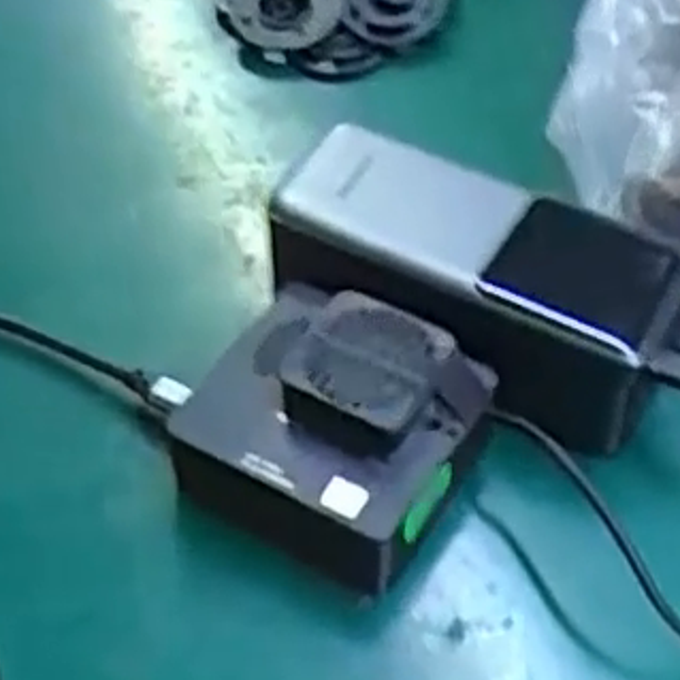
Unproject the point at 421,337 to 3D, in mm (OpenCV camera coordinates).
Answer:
(24, 0, 385)

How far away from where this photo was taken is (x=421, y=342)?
384 millimetres

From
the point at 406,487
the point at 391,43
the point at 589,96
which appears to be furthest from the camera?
the point at 391,43

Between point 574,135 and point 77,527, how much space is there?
230mm

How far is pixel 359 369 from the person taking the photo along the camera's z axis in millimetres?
379

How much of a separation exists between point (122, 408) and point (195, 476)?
54 millimetres

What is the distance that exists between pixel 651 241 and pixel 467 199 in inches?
2.49

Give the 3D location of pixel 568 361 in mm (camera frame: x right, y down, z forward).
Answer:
(67, 6, 383)

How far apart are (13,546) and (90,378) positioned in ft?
0.228

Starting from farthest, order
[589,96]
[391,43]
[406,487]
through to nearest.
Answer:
[391,43] → [589,96] → [406,487]

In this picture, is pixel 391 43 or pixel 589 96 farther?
pixel 391 43

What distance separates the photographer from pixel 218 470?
0.377 meters

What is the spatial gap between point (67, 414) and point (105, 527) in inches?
2.00

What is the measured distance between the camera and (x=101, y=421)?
426 millimetres

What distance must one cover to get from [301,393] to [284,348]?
0.018 meters

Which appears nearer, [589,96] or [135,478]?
[135,478]

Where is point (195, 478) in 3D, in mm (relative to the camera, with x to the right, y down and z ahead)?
(-43, 41, 384)

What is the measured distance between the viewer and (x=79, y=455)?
1.373 feet

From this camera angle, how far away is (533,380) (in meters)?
0.392

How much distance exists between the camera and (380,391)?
1.231 feet

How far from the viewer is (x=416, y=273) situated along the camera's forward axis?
1.304ft

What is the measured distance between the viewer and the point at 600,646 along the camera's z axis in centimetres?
36.9
